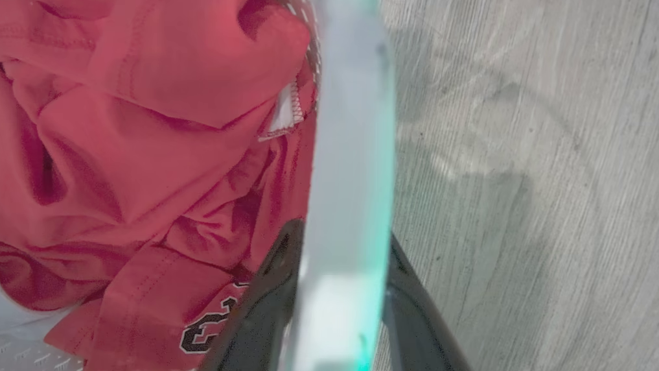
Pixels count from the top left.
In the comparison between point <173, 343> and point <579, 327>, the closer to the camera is point <173, 343>.
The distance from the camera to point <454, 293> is 21.9cm.
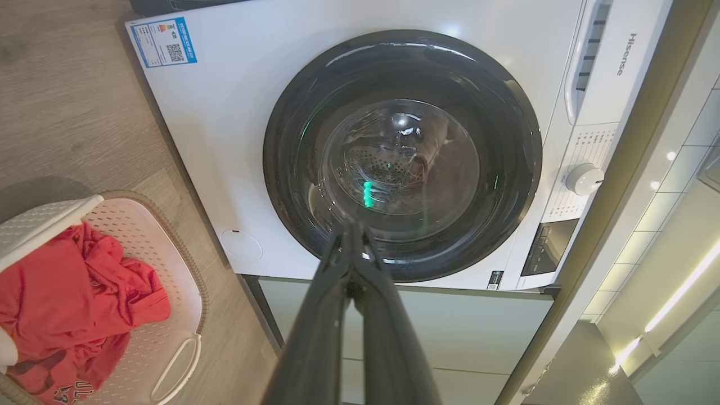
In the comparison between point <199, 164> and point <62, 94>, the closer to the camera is point <62, 94>.
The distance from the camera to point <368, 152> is 50.7cm.
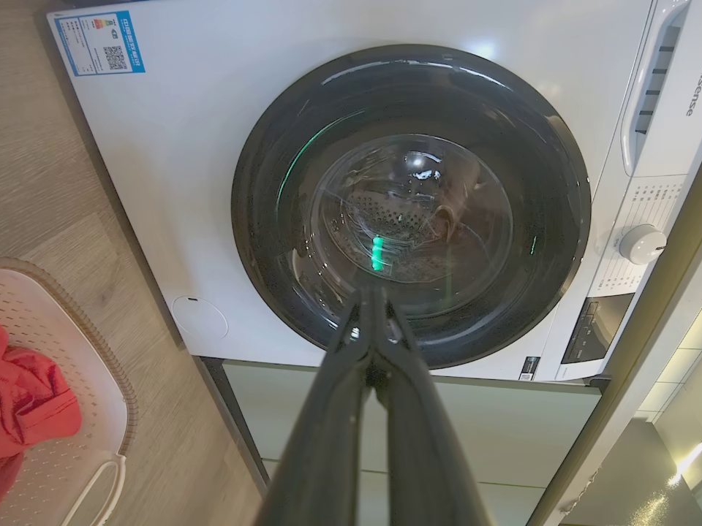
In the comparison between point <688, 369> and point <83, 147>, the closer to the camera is point <83, 147>.
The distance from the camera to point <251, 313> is 65.9cm.
